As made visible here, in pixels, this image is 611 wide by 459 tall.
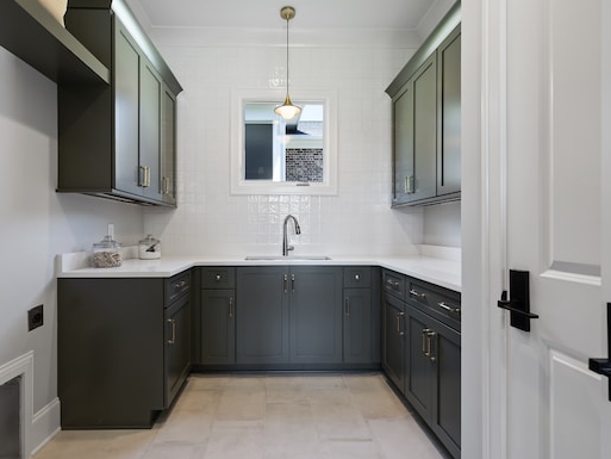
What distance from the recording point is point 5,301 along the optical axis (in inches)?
62.5

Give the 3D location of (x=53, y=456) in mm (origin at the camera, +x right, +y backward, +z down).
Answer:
(-1303, -1749, 1167)

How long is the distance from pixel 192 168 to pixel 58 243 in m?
1.56

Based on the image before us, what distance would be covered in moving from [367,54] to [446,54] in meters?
1.33

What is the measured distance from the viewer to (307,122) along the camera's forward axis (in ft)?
11.6

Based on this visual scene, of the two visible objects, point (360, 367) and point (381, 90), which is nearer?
point (360, 367)

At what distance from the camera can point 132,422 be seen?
2.02 meters

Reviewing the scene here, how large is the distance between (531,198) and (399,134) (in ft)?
7.65

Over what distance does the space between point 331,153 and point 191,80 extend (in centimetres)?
150

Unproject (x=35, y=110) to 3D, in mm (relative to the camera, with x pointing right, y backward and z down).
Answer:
(-1422, -1781, -625)

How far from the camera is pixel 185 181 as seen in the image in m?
3.34

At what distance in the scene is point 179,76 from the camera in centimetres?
333

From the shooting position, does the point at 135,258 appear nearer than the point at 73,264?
No

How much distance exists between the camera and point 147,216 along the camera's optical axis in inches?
130

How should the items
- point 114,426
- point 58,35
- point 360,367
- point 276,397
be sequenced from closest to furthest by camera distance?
point 58,35
point 114,426
point 276,397
point 360,367

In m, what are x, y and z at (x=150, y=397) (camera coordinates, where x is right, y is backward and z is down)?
(-0.91, -2.04, 0.98)

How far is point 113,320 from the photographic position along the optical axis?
6.59 ft

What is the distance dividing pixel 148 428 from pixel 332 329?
1473mm

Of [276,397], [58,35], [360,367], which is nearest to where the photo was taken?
[58,35]

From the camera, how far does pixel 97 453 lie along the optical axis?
5.87 feet

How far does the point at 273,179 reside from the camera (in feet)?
11.4

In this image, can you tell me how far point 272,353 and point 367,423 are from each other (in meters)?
0.92

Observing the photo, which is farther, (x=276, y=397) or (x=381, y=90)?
(x=381, y=90)
